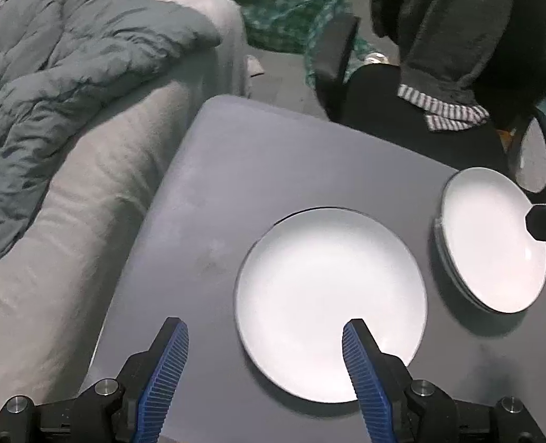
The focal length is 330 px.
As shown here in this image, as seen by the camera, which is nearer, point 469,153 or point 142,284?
point 142,284

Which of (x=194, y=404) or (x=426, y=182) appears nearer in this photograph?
(x=194, y=404)

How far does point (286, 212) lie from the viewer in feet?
1.069

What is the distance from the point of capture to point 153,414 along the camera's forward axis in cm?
7.2

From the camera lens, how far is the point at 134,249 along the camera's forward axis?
29.8cm

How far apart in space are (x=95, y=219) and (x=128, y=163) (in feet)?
0.478

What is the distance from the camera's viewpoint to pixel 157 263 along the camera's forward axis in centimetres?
29.4

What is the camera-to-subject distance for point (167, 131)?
735 mm

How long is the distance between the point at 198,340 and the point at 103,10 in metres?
1.004

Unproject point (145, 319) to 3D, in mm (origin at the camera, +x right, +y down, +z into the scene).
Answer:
(-118, 90, 274)

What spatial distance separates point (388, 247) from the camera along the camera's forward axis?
0.960 feet

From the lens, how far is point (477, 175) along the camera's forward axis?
32.1cm

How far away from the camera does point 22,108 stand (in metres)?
0.487

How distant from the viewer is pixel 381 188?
1.136ft

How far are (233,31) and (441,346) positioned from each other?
1.018m

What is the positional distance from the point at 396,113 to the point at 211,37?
504mm

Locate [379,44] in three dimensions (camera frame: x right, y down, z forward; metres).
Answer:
(0.530, -0.883, 1.375)

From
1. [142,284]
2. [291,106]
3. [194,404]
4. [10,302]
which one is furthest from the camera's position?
[291,106]

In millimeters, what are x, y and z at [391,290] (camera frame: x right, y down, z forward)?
(113, 65, 290)

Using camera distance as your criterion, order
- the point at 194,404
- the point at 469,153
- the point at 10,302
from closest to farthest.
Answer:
the point at 194,404 → the point at 10,302 → the point at 469,153

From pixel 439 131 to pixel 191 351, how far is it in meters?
0.707

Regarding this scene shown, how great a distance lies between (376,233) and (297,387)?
0.513 feet

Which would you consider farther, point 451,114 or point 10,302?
point 451,114
